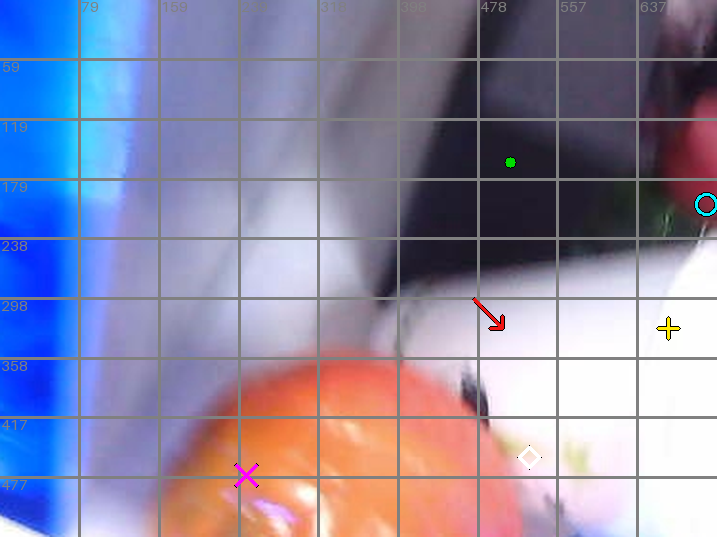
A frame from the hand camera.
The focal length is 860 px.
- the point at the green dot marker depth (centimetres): 22.4
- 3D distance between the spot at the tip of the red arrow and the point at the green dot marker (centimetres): 4.6
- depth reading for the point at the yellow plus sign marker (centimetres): 18.0
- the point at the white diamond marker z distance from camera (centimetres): 18.8
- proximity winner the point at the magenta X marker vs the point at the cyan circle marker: point at the magenta X marker
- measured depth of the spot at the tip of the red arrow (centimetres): 20.3
